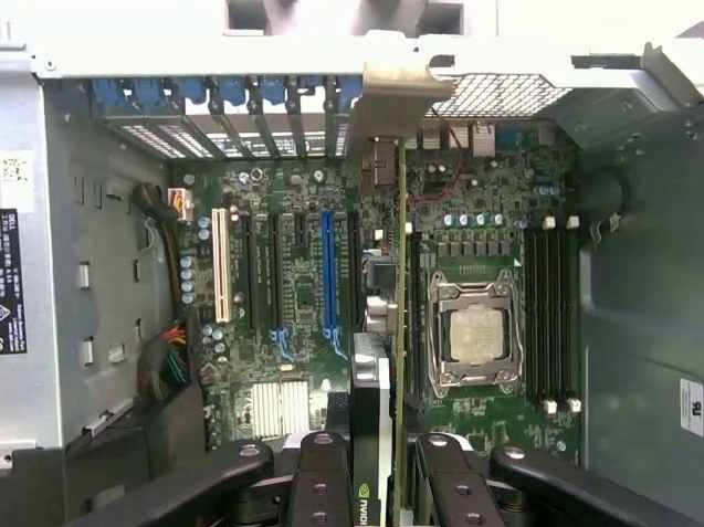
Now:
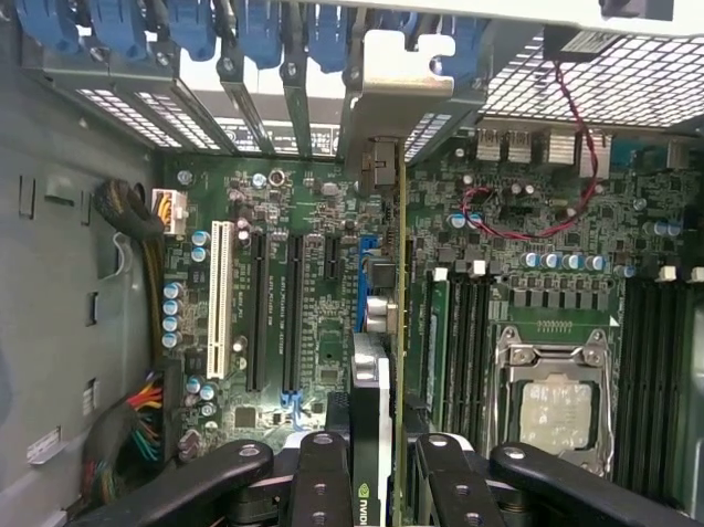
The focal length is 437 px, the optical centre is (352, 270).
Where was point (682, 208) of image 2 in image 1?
[562, 173]
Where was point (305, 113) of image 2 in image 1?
[267, 128]
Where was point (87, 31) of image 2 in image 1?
[129, 92]
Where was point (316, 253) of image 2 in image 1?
[289, 227]
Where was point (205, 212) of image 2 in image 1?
[205, 203]
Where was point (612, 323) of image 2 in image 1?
[516, 264]
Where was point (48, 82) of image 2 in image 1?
[106, 124]
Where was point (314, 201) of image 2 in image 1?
[285, 189]
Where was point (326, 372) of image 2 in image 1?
[304, 315]
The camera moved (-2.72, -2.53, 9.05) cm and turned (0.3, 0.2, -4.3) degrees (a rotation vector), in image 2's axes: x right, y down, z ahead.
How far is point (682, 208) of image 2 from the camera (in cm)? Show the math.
Match in image 1: (562, 173)
Lens distortion: small
Without the rotation = (562, 173) rotated by (-0.3, -0.2, 4.3) degrees = (566, 191)
Shift in x = 566 − 682 = -116 px
Pixels from centre = 566 − 352 = 214 px
Depth = (focal length × move right − pixels from centre × move ahead) / shift = (437 × (-2.72) − 214 × 9.05) / (-116) = (-1188.64 − 1936.7) / (-116) = -3125.34 / (-116) = 26.9 cm
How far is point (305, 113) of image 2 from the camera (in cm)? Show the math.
Match in image 1: (267, 128)
Lens distortion: small
Without the rotation = (267, 128) rotated by (-0.3, -0.2, 4.3) degrees = (276, 124)
Shift in x = 276 − 305 = -29 px
Pixels from centre = 276 − 352 = -76 px
Depth = (focal length × move right − pixels from centre × move ahead) / shift = (437 × (-2.72) − (-76) × 9.05) / (-29) = (-1188.64 − (-687.8)) / (-29) = -500.84 / (-29) = 17.3 cm
